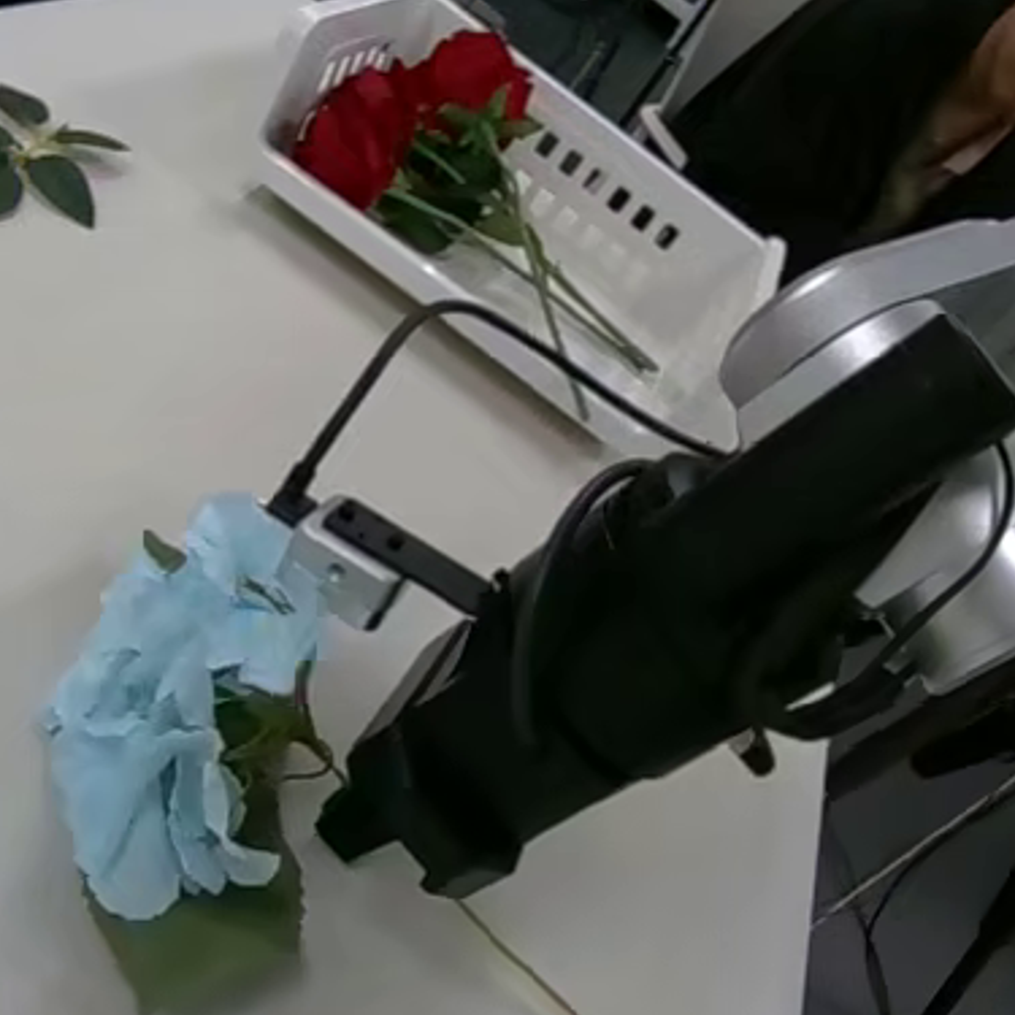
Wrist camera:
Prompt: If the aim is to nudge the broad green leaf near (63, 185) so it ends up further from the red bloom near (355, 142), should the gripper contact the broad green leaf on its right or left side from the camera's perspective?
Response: right

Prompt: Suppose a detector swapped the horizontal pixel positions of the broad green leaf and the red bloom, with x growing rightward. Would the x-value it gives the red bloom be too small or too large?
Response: too small

